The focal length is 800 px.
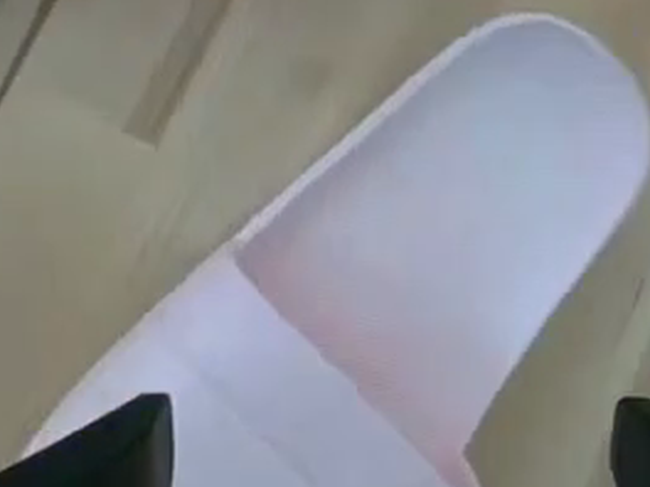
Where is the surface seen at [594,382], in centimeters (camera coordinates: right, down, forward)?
(9.4, 4.9, 27.6)

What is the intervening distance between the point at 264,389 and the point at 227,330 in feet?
0.06

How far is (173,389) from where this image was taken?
190 millimetres

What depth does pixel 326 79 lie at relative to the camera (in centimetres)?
25.4

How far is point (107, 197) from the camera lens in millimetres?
233

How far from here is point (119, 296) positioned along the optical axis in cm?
23.3

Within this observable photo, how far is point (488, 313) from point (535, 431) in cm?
5.6

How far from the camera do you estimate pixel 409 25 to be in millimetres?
263

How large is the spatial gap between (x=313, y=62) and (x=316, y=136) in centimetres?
2.3

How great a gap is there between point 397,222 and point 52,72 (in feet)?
0.36

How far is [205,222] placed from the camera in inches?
9.49

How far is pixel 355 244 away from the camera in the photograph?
0.774 feet

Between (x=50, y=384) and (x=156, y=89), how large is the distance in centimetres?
9.1

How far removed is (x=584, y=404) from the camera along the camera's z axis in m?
0.28

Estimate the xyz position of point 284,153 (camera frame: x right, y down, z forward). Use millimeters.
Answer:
(-13, -27, 249)

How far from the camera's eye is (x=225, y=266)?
8.04 inches

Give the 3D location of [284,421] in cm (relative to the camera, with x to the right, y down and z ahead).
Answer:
(-1.0, 4.2, 18.6)
